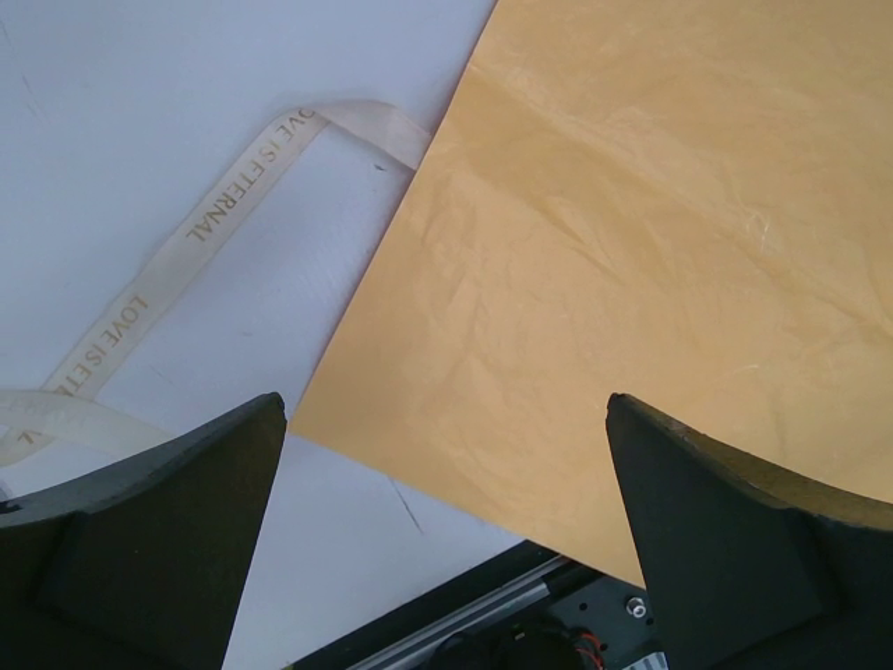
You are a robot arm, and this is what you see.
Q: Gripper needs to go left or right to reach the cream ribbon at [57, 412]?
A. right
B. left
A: B. left
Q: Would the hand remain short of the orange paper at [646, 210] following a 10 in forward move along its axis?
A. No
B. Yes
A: A. No
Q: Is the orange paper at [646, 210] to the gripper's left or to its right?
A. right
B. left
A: A. right
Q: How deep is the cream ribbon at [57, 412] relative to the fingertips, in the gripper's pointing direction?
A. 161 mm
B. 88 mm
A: B. 88 mm
